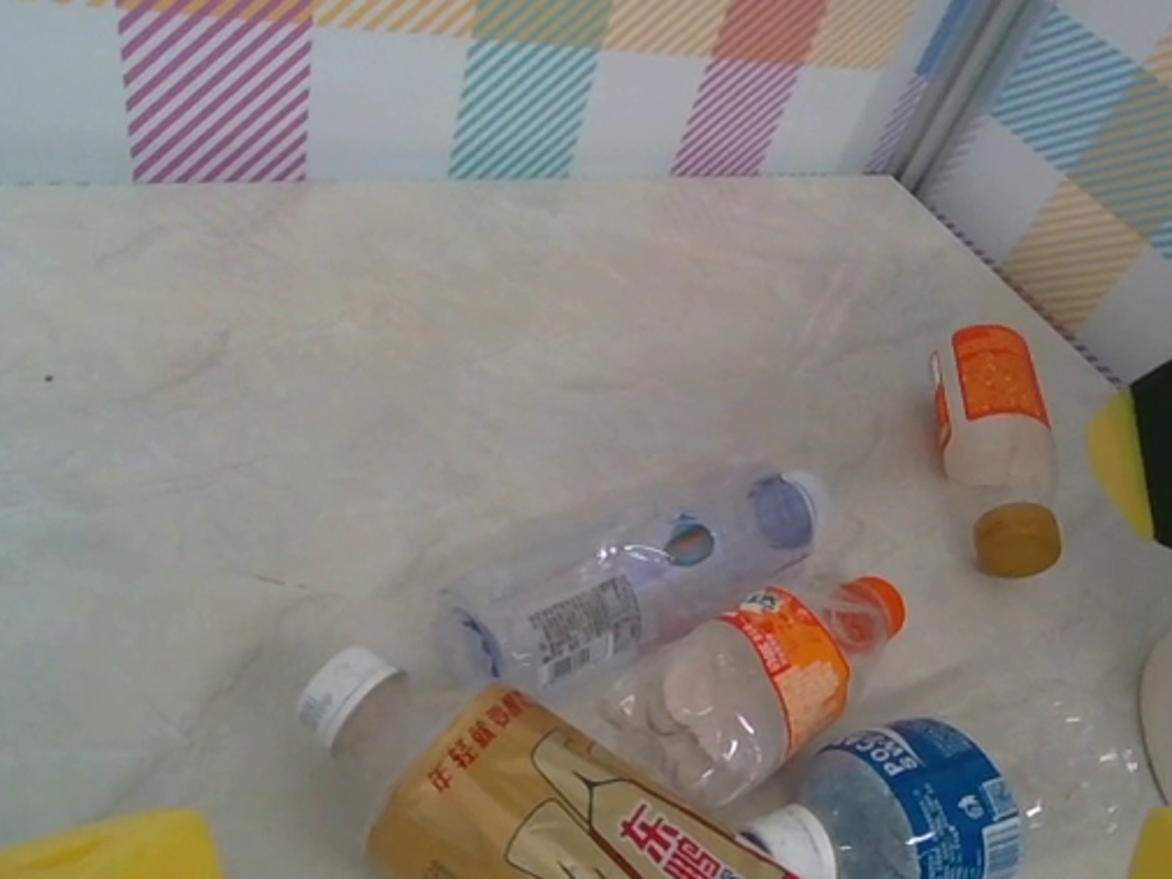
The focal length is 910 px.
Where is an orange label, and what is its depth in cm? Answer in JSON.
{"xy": [992, 353], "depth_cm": 50.6}
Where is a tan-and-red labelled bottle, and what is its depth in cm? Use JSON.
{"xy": [996, 441], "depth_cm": 48.0}
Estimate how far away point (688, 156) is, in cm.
65.9
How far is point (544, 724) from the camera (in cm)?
26.8
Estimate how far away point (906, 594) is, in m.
0.45
